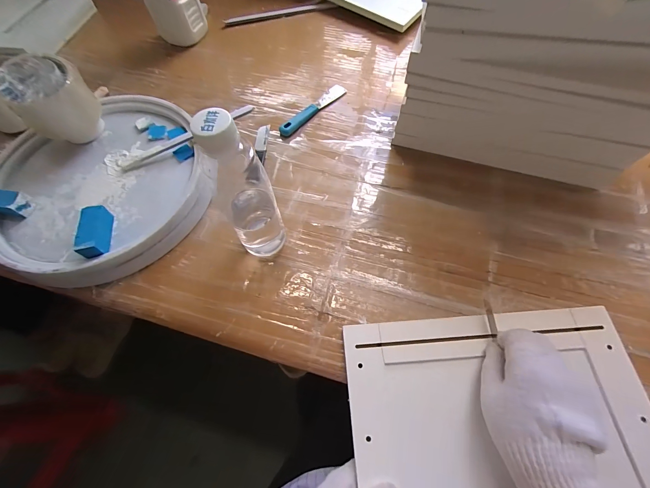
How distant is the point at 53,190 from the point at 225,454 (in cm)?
117.7

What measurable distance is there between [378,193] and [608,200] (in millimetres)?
313

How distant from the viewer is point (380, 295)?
1.141 feet

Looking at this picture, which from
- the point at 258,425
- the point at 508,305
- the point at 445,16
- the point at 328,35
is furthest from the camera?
the point at 258,425

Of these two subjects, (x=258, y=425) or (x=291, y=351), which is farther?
(x=258, y=425)

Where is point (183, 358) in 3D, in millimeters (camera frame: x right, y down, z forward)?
(-580, 470, 1204)

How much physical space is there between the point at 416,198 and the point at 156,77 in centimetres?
51.1

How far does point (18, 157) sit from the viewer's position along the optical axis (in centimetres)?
41.3

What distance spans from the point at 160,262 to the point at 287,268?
0.533 ft

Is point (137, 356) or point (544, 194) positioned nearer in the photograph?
point (544, 194)

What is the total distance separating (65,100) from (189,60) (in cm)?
26.1

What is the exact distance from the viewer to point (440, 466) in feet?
0.877

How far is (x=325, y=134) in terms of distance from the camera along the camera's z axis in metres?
0.462

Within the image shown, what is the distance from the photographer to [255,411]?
1242 mm

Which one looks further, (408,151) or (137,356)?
(137,356)

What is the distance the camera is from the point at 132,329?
42.56 inches

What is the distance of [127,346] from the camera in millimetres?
1094

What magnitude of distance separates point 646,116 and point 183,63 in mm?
692

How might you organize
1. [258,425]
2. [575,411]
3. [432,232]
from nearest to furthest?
[575,411] < [432,232] < [258,425]

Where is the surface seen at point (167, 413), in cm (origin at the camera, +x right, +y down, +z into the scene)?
(-60.8, 65.2, 113.2)

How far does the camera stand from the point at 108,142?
432mm

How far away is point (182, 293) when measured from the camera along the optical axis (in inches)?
13.84

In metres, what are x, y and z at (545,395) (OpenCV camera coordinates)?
(0.169, 0.117, 0.225)
